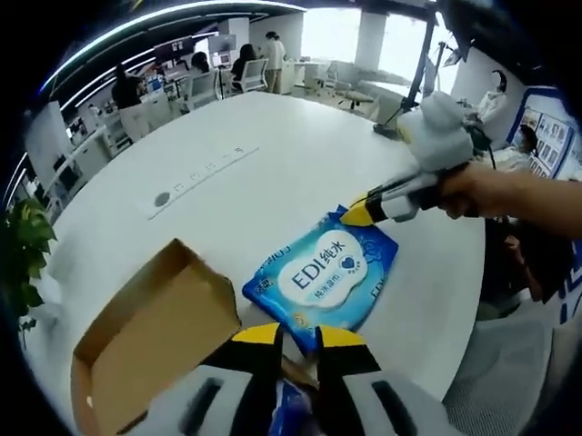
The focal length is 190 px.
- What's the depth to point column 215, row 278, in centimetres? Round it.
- 14 centimetres
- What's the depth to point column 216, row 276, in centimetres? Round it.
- 13 centimetres
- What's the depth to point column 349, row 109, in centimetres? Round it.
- 224 centimetres
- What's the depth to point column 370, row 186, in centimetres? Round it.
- 35 centimetres
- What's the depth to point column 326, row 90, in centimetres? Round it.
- 299 centimetres
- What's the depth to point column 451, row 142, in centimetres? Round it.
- 11 centimetres
